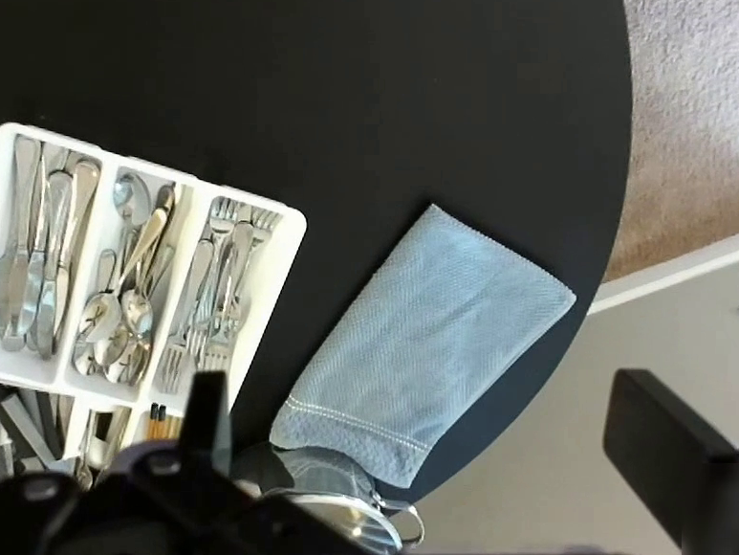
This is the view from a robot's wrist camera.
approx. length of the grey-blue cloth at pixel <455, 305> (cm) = 30.7
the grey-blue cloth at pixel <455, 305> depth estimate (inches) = 30.7
